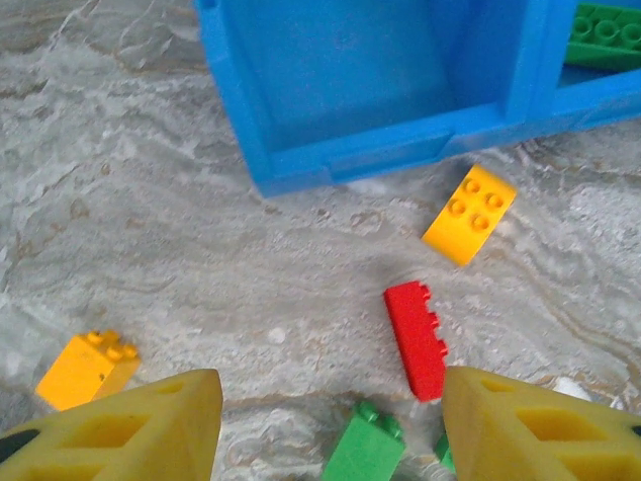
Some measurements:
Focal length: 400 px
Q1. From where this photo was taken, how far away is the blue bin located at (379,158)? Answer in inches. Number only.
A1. 8.8

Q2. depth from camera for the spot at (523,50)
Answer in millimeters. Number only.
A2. 183

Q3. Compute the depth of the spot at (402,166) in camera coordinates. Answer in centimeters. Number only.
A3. 24.0

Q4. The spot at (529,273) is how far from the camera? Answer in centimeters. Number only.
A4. 24.9

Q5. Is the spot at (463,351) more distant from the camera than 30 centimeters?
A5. nope

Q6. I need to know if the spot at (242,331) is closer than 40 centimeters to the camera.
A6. yep

